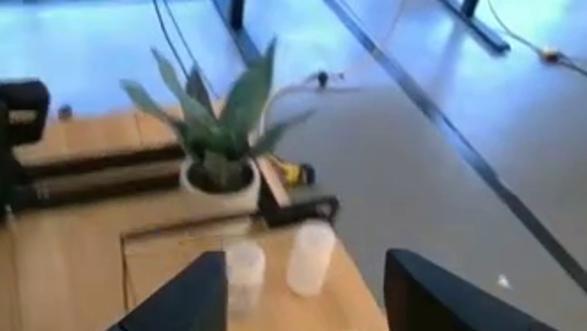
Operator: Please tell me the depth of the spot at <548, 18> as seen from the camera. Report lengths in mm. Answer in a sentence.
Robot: In this image, the depth of the spot at <548, 18> is roughly 3429 mm.
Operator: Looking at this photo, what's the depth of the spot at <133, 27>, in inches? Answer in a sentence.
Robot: The z-distance from the camera to the spot at <133, 27> is 106.0 in.
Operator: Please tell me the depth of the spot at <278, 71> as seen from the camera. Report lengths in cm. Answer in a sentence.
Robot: The estimated depth of the spot at <278, 71> from the camera is 257.6 cm.
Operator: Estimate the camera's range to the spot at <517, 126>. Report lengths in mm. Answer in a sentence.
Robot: The spot at <517, 126> lies at roughly 2553 mm from the camera.
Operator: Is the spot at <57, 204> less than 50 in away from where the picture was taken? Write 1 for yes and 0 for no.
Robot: 1
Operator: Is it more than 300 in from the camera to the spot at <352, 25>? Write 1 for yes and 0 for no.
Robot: 0
